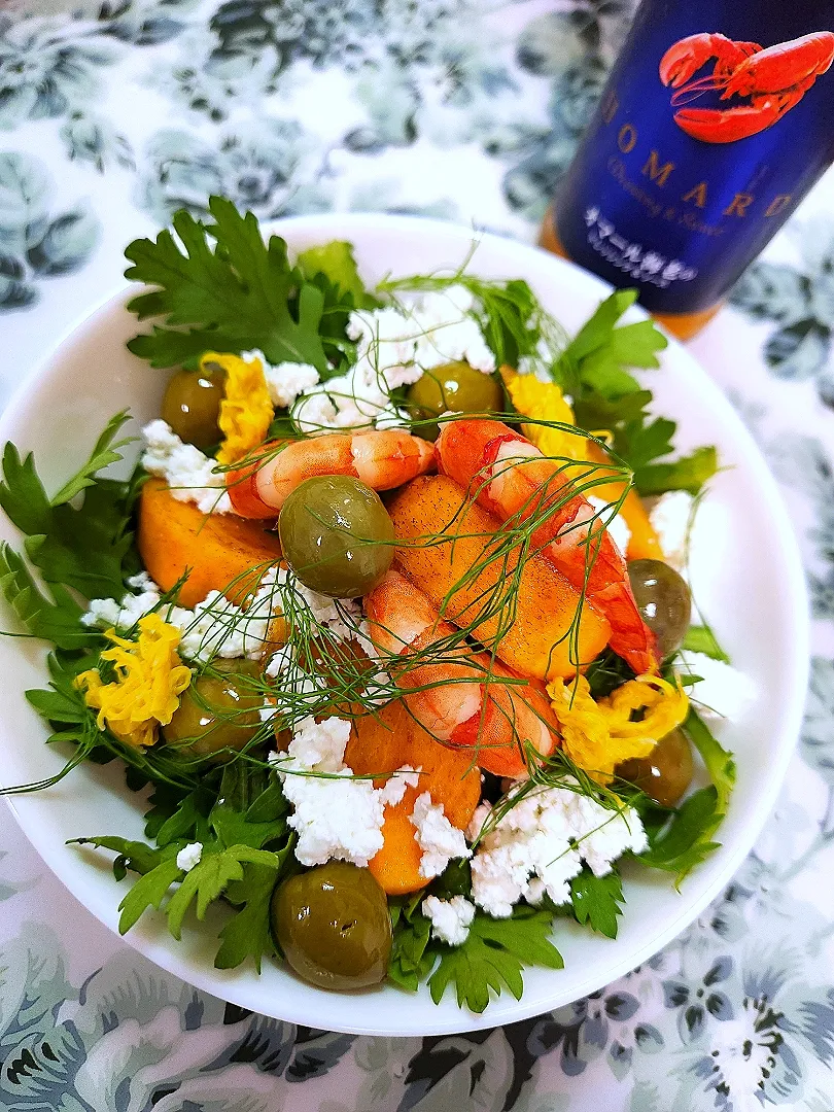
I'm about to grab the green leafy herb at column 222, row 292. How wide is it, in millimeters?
31

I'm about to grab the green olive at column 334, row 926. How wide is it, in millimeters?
21

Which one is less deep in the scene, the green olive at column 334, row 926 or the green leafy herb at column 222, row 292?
green olive

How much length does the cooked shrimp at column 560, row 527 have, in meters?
0.060

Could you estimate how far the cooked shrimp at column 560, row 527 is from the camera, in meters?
0.231

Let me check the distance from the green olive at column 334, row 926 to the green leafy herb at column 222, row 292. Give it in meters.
0.127

